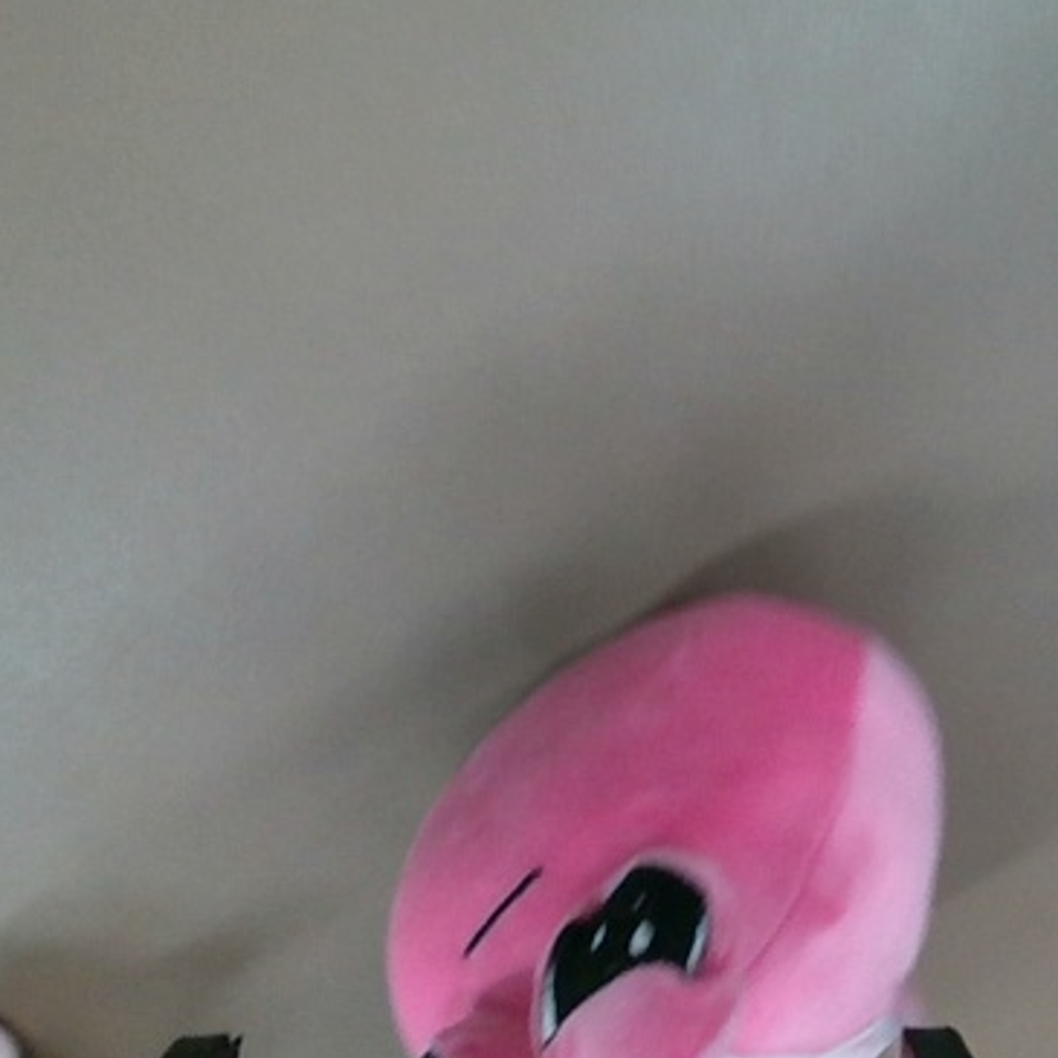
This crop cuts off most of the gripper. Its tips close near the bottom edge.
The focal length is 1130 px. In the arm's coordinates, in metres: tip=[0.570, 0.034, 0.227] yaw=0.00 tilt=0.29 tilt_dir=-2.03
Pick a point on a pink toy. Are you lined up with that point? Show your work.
Pink toy: at (659, 908)
Where the gripper would land: (676, 630)
Gap right in the picture ≈ 0.006 m
Gap up in the picture ≈ -0.022 m
Picture right, in the arm's axes = (cos(yaw), sin(yaw)) = (cos(0.00), sin(0.00)) = (1.000, 0.000)
Picture up, in the arm's axes = (-sin(yaw), cos(yaw)) = (0.000, 1.000)
Move = gap right × picture right + gap up × picture up = 0.006 × (1.000, 0.000) + (-0.022) × (0.000, 1.000) = (0.006, -0.022) m
Target = tip + move = (0.570, 0.034) + (0.006, -0.022) = (0.576, 0.012) m
Length of the move = √(0.006² + (-0.022)²) = 0.023 m
Lined up (within 0.02 m)? 0.023 ≥ 0.02, so no
